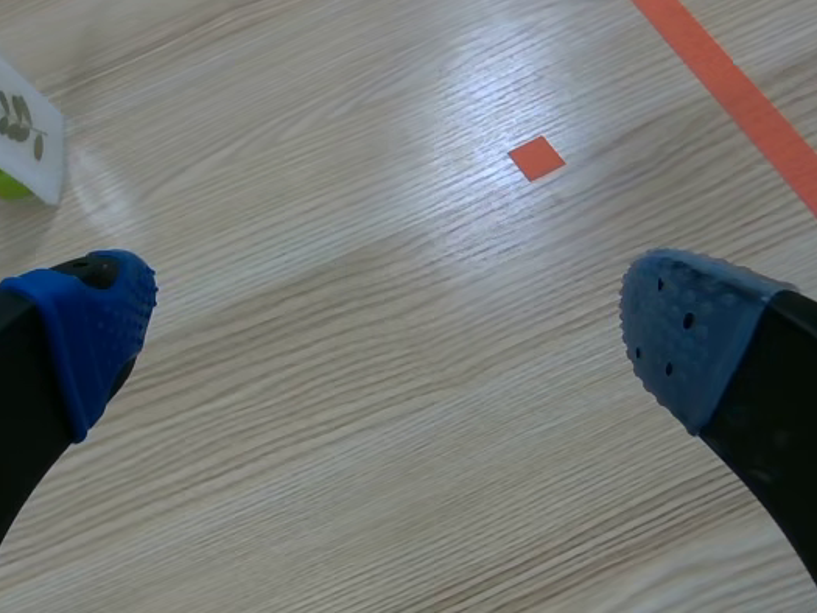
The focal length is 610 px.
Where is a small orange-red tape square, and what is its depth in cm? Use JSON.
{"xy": [537, 157], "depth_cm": 30.5}
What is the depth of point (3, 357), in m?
0.08
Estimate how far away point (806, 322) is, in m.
0.07
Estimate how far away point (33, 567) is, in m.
0.28
